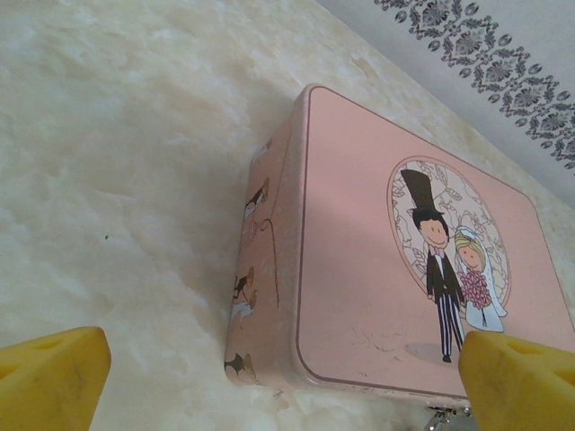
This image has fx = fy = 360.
the pink tin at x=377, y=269 left/right of gripper	Right
forward distance from the gripper tips along the tool axis to the pink tin	9 centimetres
